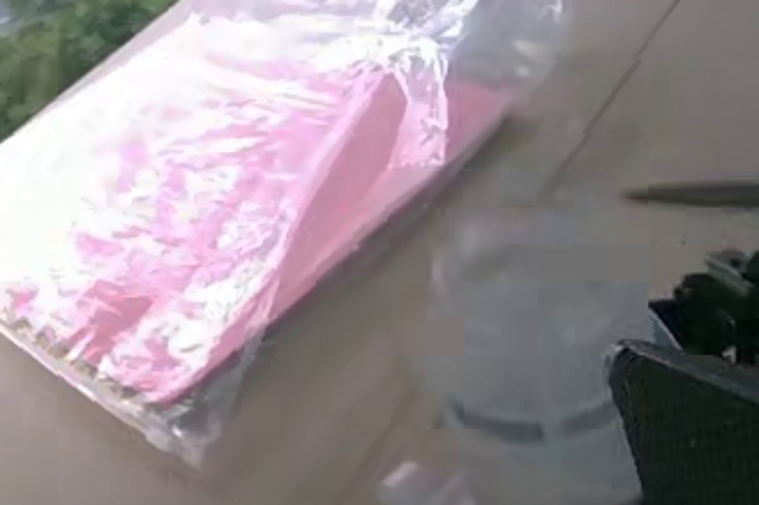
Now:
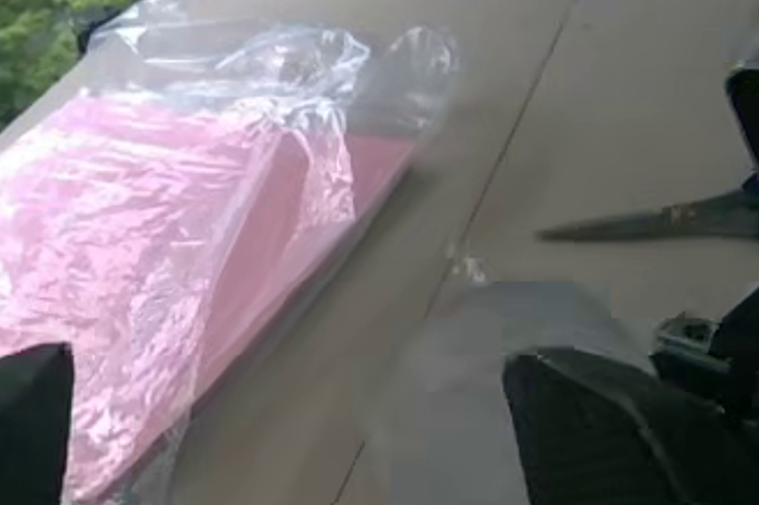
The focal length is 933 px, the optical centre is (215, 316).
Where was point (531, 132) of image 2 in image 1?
[637, 90]
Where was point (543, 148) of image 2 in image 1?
[646, 107]
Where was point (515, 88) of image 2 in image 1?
[627, 44]
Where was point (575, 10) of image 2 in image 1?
out of view
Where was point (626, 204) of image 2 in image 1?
[724, 169]
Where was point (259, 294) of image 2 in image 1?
[342, 227]
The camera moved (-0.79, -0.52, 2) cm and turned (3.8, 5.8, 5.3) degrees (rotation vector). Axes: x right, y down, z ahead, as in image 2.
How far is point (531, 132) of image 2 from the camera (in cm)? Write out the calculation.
Match in image 1: (637, 90)
Lens distortion: small
Without the rotation = (637, 90) rotated by (-3.8, -5.8, -5.3) degrees = (504, 130)
Parallax in x = 504 − 531 = -27 px
Pixels from centre = 504 − 215 = 289 px
Depth = (focal length × move right − pixels from centre × move ahead) ÷ parallax = (933 × (-0.79) − 289 × 2) ÷ (-27) = (-737.07 − 578) ÷ (-27) = -1315.07 ÷ (-27) = 48.7 cm
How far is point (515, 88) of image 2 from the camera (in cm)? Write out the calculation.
Match in image 1: (627, 44)
Lens distortion: small
Without the rotation = (627, 44) rotated by (-3.8, -5.8, -5.3) degrees = (490, 88)
Parallax in x = 490 − 515 = -25 px
Pixels from centre = 490 − 215 = 275 px
Depth = (focal length × move right − pixels from centre × move ahead) ÷ parallax = (933 × (-0.79) − 275 × 2) ÷ (-25) = (-737.07 − 550) ÷ (-25) = -1287.07 ÷ (-25) = 51.5 cm
